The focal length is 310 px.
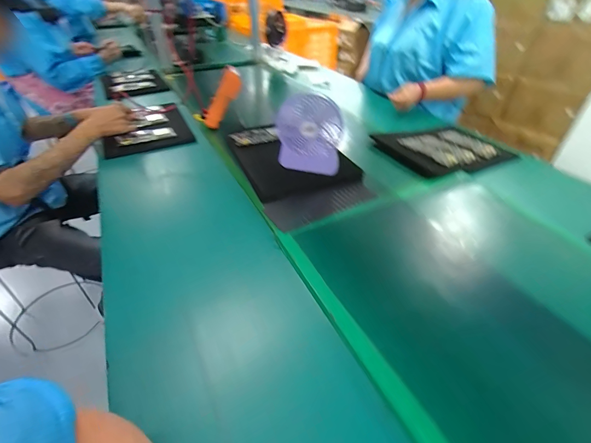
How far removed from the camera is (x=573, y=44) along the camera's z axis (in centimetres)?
101.3

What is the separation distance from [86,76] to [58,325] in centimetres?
98.4

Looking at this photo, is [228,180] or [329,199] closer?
[329,199]

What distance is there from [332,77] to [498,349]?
52.37 inches

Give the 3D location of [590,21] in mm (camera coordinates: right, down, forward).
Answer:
(906, -614, 948)

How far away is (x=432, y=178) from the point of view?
0.74 m

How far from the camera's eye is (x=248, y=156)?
2.571ft

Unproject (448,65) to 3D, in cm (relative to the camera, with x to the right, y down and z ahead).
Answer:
(49.1, -50.0, 98.8)

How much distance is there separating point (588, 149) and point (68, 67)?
1.92m

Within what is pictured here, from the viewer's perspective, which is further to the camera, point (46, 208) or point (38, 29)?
point (38, 29)

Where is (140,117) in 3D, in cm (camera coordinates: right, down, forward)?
(-45.7, -30.8, 91.2)

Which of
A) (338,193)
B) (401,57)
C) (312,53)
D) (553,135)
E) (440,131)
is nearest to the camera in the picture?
(338,193)

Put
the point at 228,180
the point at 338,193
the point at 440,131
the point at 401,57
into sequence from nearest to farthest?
the point at 338,193 < the point at 228,180 < the point at 440,131 < the point at 401,57

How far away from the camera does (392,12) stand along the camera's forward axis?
1.10 m

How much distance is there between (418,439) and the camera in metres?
0.38

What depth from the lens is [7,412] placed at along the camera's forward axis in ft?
0.73

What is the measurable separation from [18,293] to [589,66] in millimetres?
2167

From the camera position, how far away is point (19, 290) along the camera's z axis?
118.8cm

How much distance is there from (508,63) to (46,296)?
2021 millimetres

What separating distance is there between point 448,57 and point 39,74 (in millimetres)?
1452

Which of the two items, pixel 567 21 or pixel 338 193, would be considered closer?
pixel 338 193

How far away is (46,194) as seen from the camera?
0.87m

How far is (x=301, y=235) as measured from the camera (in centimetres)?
57.5
